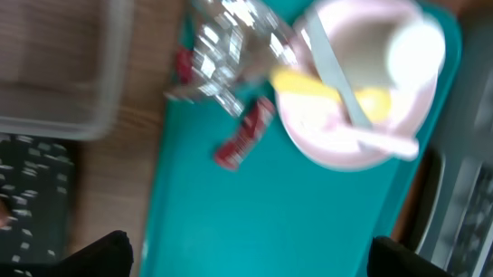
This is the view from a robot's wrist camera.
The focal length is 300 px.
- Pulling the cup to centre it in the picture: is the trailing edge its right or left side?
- right
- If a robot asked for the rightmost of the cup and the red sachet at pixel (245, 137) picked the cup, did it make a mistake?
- no
